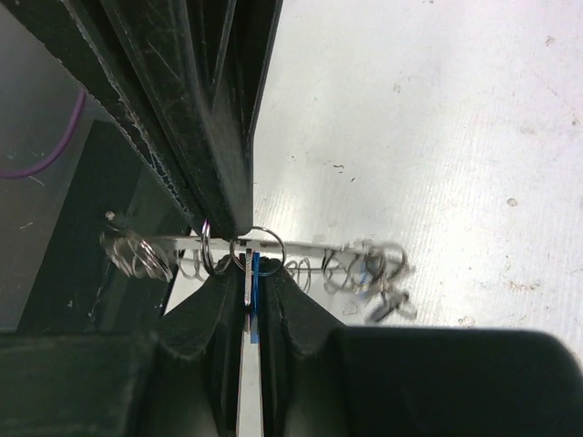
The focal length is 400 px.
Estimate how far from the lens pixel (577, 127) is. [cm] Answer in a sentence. Looking through the camera, pixel (577, 127) is about 31.0 centimeters away.
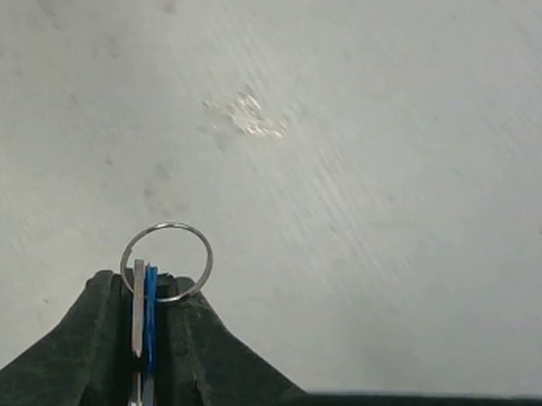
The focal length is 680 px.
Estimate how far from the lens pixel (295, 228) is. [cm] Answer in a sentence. Looking through the camera, pixel (295, 228) is about 28.9 centimeters away.
